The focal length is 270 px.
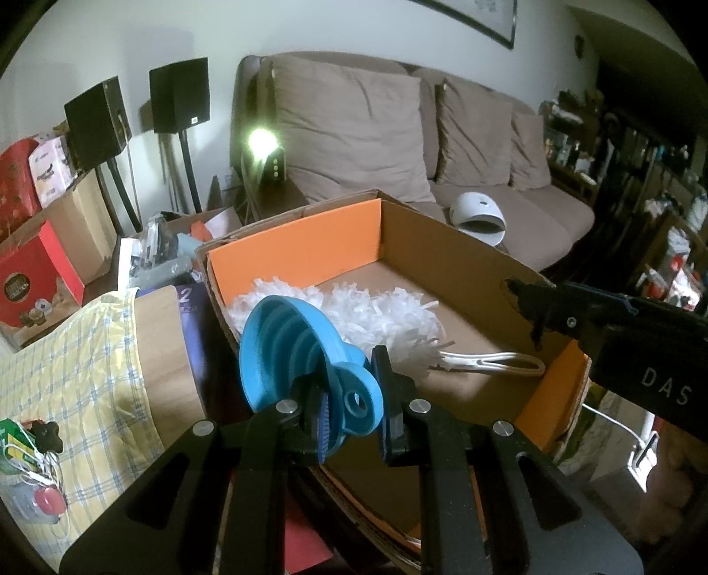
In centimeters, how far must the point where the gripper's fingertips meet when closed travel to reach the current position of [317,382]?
4.6

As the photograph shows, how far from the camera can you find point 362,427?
7.9 centimetres

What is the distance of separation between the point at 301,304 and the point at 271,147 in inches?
19.49

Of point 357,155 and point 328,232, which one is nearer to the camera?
point 328,232

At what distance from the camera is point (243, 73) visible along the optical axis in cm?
68.6

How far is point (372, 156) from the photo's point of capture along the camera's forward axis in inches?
30.53

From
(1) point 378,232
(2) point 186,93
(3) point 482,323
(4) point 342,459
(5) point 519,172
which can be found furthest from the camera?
(5) point 519,172

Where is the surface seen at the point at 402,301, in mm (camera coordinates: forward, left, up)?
(222, -41, -14)

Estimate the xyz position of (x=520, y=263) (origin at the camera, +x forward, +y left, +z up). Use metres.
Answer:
(0.236, -0.169, 0.021)

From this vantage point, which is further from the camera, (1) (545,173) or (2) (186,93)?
(1) (545,173)

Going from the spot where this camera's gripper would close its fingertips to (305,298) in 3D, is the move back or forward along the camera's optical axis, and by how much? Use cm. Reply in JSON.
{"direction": "forward", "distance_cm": 10.0}

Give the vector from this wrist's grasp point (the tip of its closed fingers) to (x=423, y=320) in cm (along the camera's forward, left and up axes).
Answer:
(7.9, -5.7, 0.6)

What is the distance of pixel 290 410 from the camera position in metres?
0.07

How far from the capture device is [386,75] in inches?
29.62

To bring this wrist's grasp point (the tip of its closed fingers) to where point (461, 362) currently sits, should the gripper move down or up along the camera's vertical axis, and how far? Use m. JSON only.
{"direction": "down", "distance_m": 0.041}

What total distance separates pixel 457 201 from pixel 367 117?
1.273ft

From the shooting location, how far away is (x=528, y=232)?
862 mm

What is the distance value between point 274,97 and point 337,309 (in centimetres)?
76.8

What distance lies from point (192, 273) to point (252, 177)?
0.799ft

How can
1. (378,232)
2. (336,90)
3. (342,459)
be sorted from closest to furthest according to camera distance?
(342,459), (378,232), (336,90)

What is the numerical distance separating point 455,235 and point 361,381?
0.852ft

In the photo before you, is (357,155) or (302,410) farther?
(357,155)

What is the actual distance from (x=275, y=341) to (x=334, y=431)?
4.7 cm

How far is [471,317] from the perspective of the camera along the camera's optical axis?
0.30 metres

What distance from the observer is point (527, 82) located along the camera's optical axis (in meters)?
1.31

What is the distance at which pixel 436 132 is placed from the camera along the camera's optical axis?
0.97 meters

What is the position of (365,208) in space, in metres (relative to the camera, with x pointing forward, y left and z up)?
(0.343, -0.017, 0.099)
